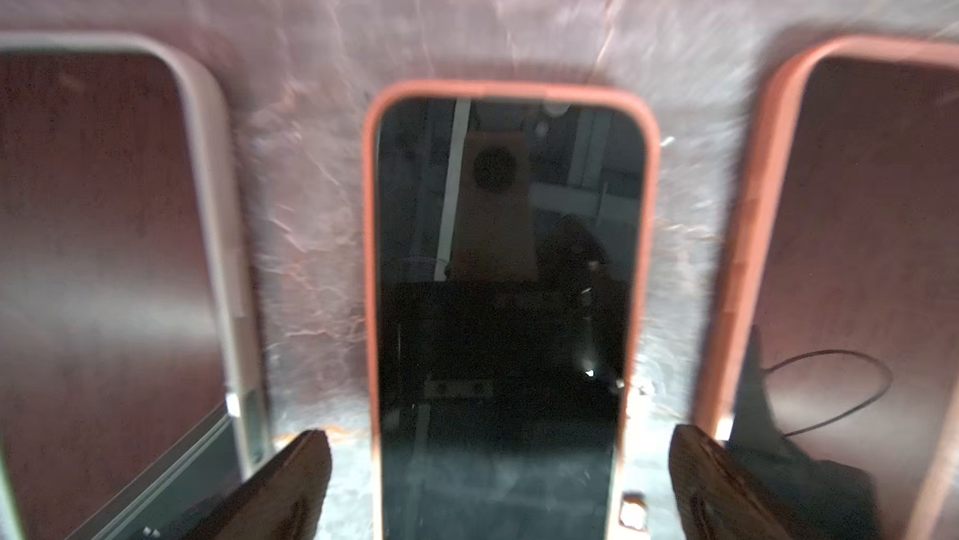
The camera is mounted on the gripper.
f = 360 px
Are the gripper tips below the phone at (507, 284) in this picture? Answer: Yes.
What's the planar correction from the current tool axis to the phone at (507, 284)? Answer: You'd move 0.1 inches right and 1.3 inches up.
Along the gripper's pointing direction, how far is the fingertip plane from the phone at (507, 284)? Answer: Something like 0.9 inches.
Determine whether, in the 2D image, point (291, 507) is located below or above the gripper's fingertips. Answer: Point (291, 507) appears below the gripper's fingertips in the 2D image.
